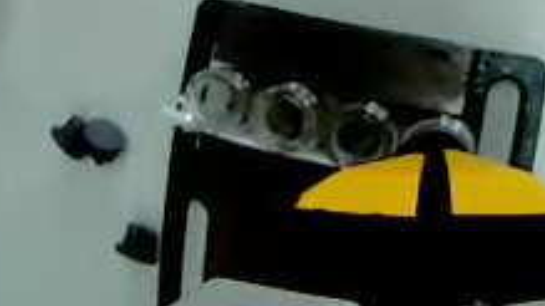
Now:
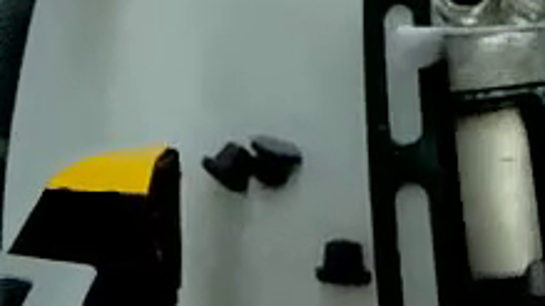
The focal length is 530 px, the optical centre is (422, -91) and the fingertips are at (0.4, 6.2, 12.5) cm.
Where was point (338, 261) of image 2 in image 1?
[135, 241]
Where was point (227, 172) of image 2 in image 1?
[71, 141]
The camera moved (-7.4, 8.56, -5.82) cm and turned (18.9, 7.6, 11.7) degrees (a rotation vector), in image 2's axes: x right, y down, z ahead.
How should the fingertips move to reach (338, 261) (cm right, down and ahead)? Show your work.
Match in image 1: (135, 241)
Lens distortion: too large to triangulate
Depth by eye ≈ 14.9 cm
Right of the camera ≈ -2.8 cm
Down from the camera ≈ 11.9 cm
Offset = (right, down, depth) - fingertips = (-2.8, 11.9, 14.9) - (0.4, 6.2, 12.5) = (-3.2, 5.7, 2.4) cm
Between the fingers? no
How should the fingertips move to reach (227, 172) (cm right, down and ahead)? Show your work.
Match in image 1: (71, 141)
Lens distortion: too large to triangulate
Depth by eye ≈ 16.2 cm
Right of the camera ≈ -6.9 cm
Down from the camera ≈ 9.3 cm
Offset = (right, down, depth) - fingertips = (-6.9, 9.3, 16.2) - (0.4, 6.2, 12.5) = (-7.3, 3.1, 3.7) cm
Between the fingers? no
